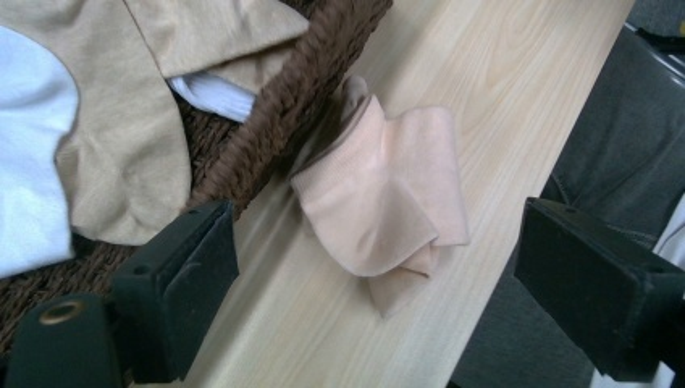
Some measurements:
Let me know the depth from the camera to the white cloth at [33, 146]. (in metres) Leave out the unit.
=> 0.173
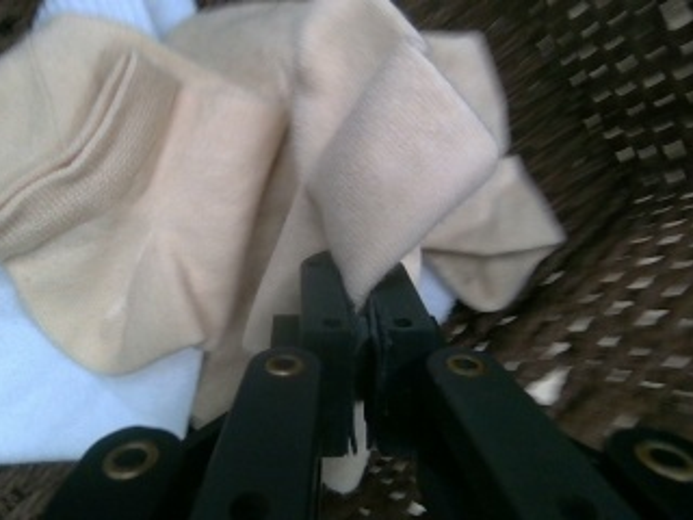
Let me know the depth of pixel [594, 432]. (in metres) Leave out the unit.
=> 0.137
